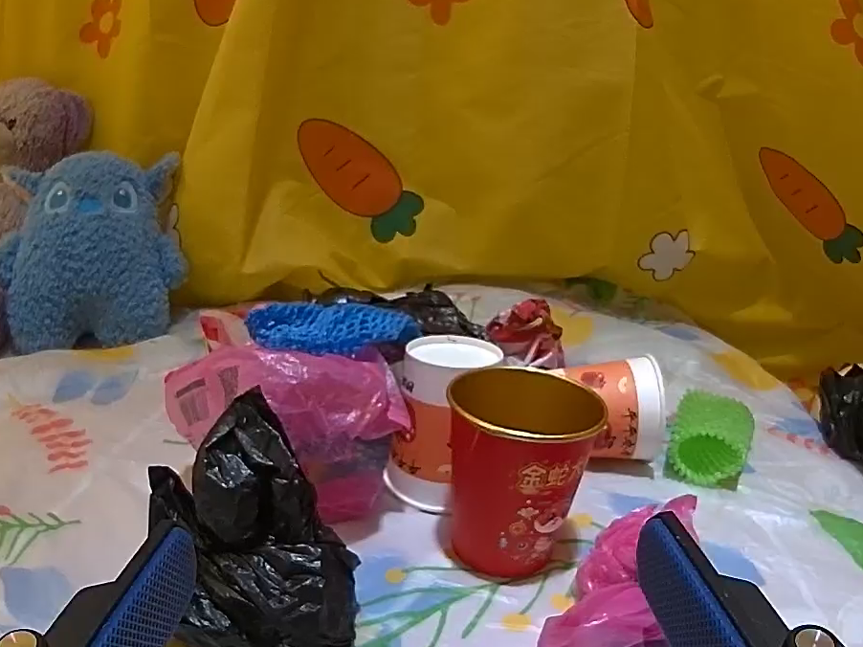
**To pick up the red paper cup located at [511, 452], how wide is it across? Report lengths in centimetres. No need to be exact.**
6

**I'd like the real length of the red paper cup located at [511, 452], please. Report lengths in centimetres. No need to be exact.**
10

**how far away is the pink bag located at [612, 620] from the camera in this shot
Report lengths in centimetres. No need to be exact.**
18

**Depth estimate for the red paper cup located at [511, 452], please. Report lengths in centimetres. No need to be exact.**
23

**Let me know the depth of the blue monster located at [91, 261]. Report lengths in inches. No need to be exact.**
18

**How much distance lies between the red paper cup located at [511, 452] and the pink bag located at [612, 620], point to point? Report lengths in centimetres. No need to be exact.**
8

